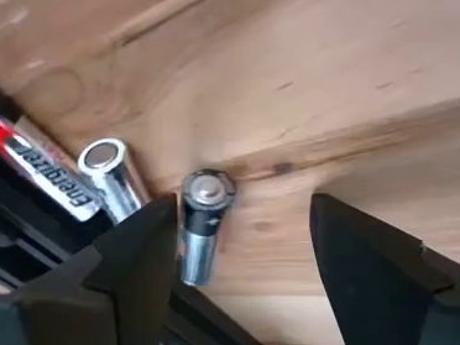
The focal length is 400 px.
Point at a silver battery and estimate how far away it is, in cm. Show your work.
Position in the image: (106, 166)
Opposite edges: (97, 188), (133, 165)
Size in the image = sqrt((133 - 97)**2 + (188 - 165)**2) = 43 px
True size ~ 1.3 cm
Distance = focal length * true size / size in the image = 400 * 1.3 / 43 = 12.1 cm
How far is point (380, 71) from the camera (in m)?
0.077
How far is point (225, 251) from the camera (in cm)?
14.9
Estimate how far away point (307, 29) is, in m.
0.075
